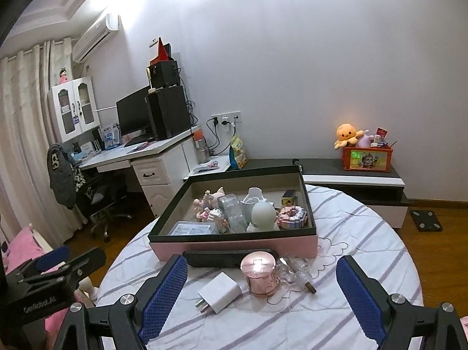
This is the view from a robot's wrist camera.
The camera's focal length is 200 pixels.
If your backpack had only a little room left, which would be easier to squeeze in: the box at pixel <356, 159> or the rose-gold jar?
the rose-gold jar
To fill a windowsill from end to end, which would you need a smaller number of, the rose-gold jar or the box at pixel <356, 159>?
the box
